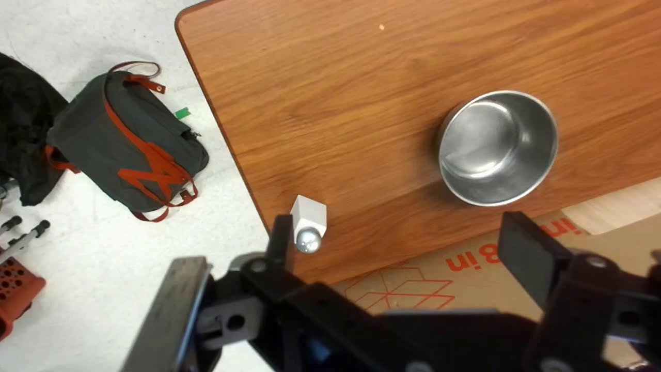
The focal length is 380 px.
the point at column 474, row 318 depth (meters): 0.096
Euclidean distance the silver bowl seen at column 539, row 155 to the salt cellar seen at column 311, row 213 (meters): 0.241
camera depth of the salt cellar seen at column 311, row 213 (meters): 0.398
